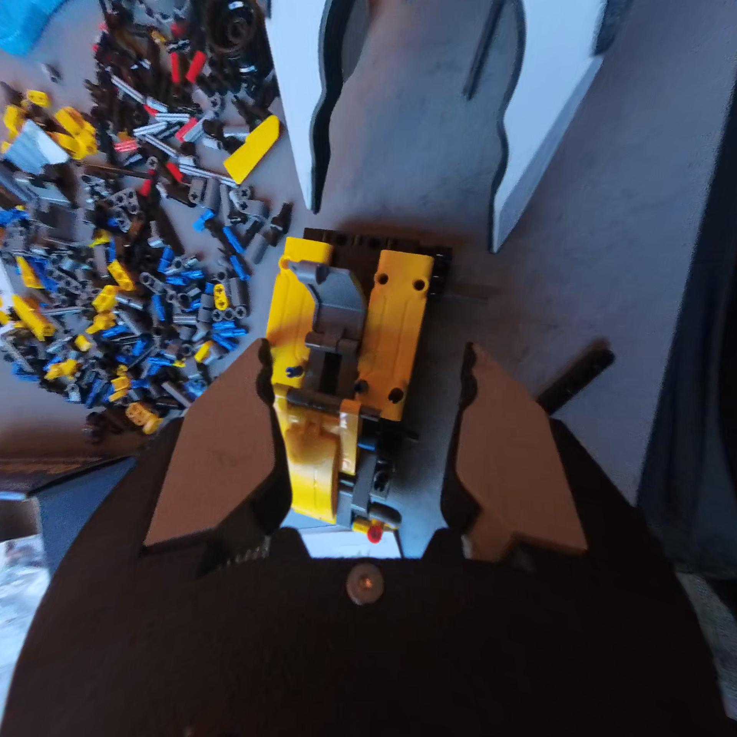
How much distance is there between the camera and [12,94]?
0.203 meters

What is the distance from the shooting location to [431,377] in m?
0.167

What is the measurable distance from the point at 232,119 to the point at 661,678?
0.851 feet

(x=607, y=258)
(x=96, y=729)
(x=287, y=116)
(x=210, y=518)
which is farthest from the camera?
(x=607, y=258)

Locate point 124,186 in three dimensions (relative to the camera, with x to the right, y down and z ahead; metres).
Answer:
(-0.155, -0.116, 0.197)

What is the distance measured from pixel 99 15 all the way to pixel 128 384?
0.746ft

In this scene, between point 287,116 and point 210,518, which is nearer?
point 210,518

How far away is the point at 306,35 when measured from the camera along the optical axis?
0.102 meters

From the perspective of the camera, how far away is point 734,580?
0.327m

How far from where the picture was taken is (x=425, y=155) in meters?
0.157

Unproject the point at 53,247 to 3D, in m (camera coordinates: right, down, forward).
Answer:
(-0.207, -0.080, 0.204)

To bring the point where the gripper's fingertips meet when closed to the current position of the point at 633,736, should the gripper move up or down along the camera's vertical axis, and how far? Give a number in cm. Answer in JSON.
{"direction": "down", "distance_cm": 5.9}

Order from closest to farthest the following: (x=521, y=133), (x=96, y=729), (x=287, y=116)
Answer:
(x=96, y=729), (x=521, y=133), (x=287, y=116)

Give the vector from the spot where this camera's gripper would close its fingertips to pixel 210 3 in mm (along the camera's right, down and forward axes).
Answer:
(-78, -166, 1)

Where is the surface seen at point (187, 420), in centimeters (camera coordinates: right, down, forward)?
(-5.1, 1.4, 8.7)

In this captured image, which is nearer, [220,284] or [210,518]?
[210,518]

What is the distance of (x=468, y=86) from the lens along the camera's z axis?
146 mm

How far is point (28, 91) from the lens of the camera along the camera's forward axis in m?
0.207

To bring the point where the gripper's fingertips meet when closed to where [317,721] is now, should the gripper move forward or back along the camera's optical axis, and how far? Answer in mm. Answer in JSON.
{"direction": "back", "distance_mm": 115}

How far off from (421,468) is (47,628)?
5.83 inches

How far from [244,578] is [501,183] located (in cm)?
13.8

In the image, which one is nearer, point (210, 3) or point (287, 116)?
point (287, 116)

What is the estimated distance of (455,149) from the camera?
154 millimetres

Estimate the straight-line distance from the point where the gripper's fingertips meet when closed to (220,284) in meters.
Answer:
0.099

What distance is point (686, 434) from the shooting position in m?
0.215

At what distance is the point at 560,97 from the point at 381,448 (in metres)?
0.138
